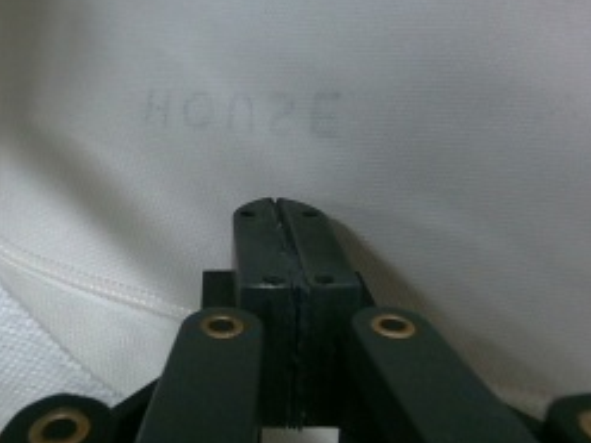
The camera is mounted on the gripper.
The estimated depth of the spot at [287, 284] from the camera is 8 cm.
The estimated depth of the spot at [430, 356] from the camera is 7 cm.
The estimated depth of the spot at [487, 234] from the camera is 10 cm.
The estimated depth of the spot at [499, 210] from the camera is 10 cm.
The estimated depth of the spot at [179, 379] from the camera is 6 cm.
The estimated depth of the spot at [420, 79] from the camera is 12 cm.
